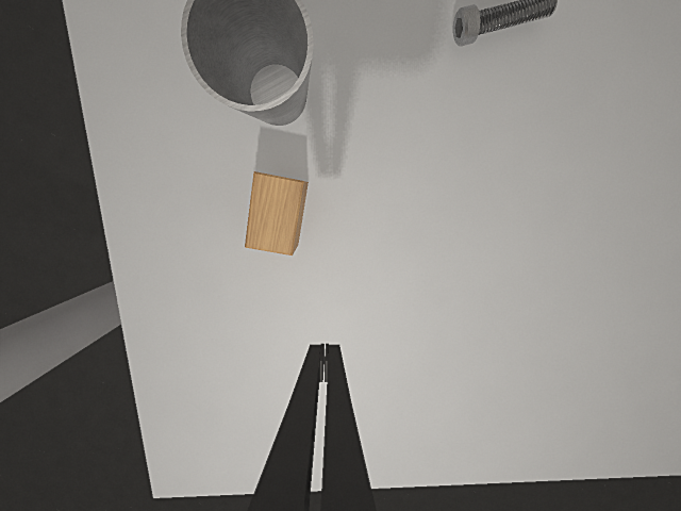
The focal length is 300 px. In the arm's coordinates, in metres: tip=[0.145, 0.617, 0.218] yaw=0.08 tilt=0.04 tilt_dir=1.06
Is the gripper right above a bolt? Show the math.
Bolt: pixel (497, 18)
Spot straight below the gripper: (327, 278)
Error right in the image ≈ 0.127 m
Error up in the image ≈ 0.212 m
Image right, in the arm's axes = (cos(yaw), sin(yaw)) = (cos(0.08), sin(0.08)) = (0.997, 0.080)
Image up, in the arm's axes = (-sin(yaw), cos(yaw)) = (-0.080, 0.997)
Move = error right · image right + error up · image up = 0.127 · (0.997, 0.080) + 0.212 · (-0.080, 0.997) = (0.110, 0.222) m
Target = tip + move = (0.145, 0.617) + (0.110, 0.222) = (0.255, 0.839) m
Distance to move = √(0.110² + 0.222²) = 0.248 m
Lined up (within 0.02 m)? 0.248 ≥ 0.02, so no
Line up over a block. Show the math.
Block: pixel (276, 213)
Spot straight below the gripper: (327, 278)
Error right in the image ≈ -0.038 m
Error up in the image ≈ 0.065 m
Image right, in the arm's axes = (cos(yaw), sin(yaw)) = (cos(0.08), sin(0.08)) = (0.997, 0.080)
Image up, in the arm's axes = (-sin(yaw), cos(yaw)) = (-0.080, 0.997)
Move = error right · image right + error up · image up = -0.038 · (0.997, 0.080) + 0.065 · (-0.080, 0.997) = (-0.043, 0.062) m
Target = tip + move = (0.145, 0.617) + (-0.043, 0.062) = (0.102, 0.679) m
Distance to move = √((-0.043)² + 0.062²) = 0.075 m
Lined up before moving (within 0.02 m)? 0.075 ≥ 0.02, so no
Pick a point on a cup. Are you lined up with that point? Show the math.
Cup: pixel (251, 54)
Spot straight below the gripper: (327, 278)
Error right in the image ≈ -0.057 m
Error up in the image ≈ 0.179 m
Image right, in the arm's axes = (cos(yaw), sin(yaw)) = (cos(0.08), sin(0.08)) = (0.997, 0.080)
Image up, in the arm's axes = (-sin(yaw), cos(yaw)) = (-0.080, 0.997)
Move = error right · image right + error up · image up = -0.057 · (0.997, 0.080) + 0.179 · (-0.080, 0.997) = (-0.071, 0.174) m
Target = tip + move = (0.145, 0.617) + (-0.071, 0.174) = (0.074, 0.791) m
Distance to move = √((-0.071)² + 0.174²) = 0.188 m
Lined up (within 0.02 m)? 0.188 ≥ 0.02, so no
